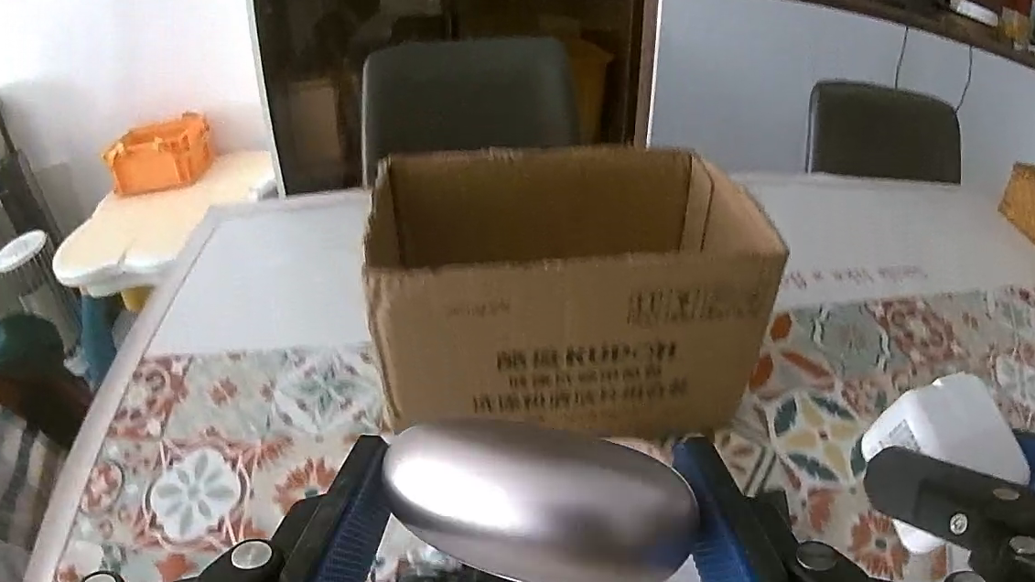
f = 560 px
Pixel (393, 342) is 0.112m above the work surface.
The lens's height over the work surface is 0.307m.
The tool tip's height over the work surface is 0.200m.
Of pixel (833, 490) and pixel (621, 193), pixel (833, 490) is lower.
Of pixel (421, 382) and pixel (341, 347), pixel (341, 347) is lower.
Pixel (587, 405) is 0.051m above the work surface.
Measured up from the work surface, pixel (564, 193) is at 0.126m.
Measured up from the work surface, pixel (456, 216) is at 0.114m.
